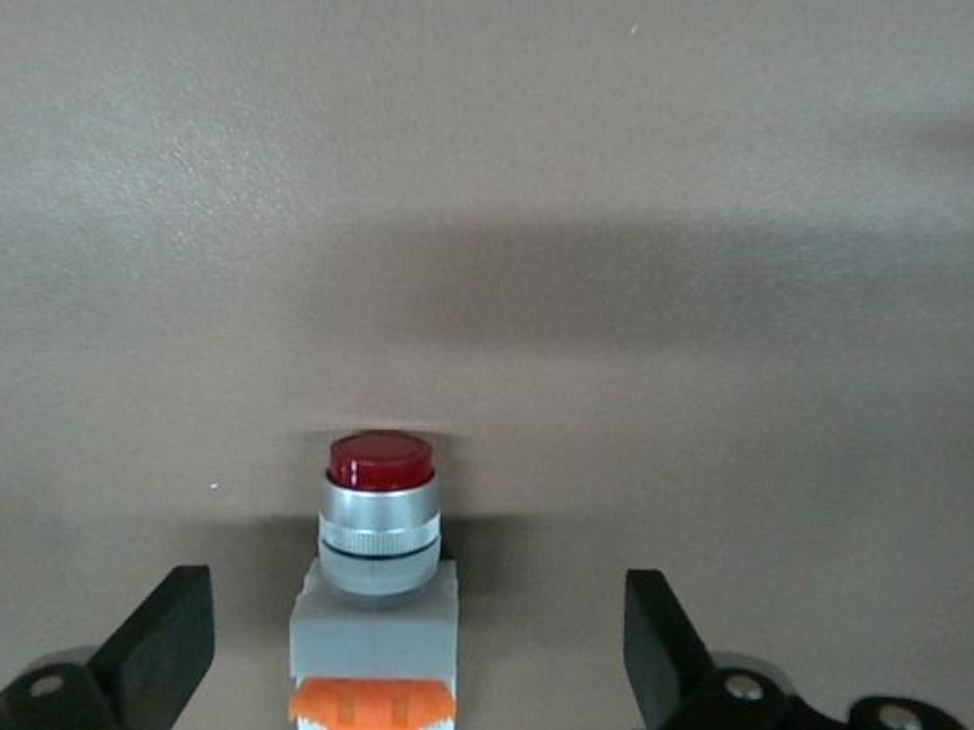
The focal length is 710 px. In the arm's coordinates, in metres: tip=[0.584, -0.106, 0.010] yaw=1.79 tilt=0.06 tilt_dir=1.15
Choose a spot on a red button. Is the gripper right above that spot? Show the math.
Red button: pixel (379, 576)
Going straight down, the gripper lands at: (418, 609)
Offset right in the picture ≈ -0.009 m
Offset up in the picture ≈ 0.012 m
Picture right, in the arm's axes = (cos(yaw), sin(yaw)) = (cos(1.79), sin(1.79)) = (-0.217, 0.976)
Picture up, in the arm's axes = (-sin(yaw), cos(yaw)) = (-0.976, -0.217)
Move = offset right × picture right + offset up × picture up = -0.009 × (-0.217, 0.976) + 0.012 × (-0.976, -0.217) = (-0.010, -0.011) m
New position = tip + move = (0.584, -0.106) + (-0.010, -0.011) = (0.574, -0.117) m
Length of the move = √((-0.010)² + (-0.011)²) = 0.015 m
Lined up (within 0.02 m)? 0.015 < 0.02, so yes
